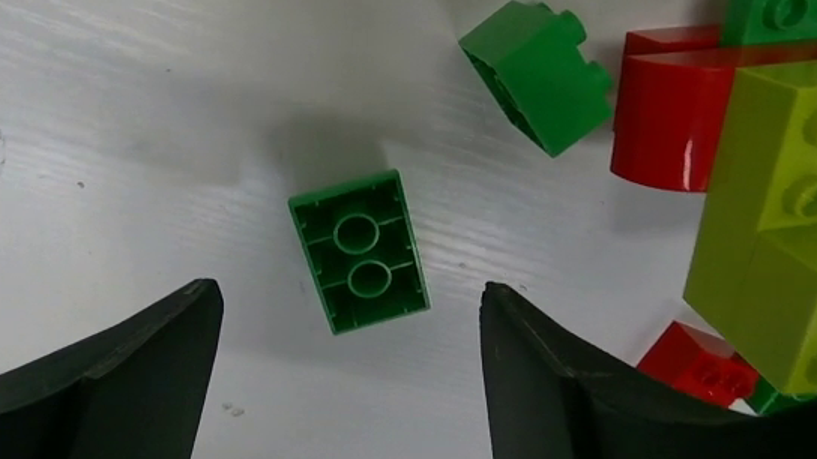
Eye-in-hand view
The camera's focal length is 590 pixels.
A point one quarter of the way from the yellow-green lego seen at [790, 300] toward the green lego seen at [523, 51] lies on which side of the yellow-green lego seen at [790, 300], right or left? Left.
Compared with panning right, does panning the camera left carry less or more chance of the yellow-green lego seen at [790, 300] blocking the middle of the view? Less.
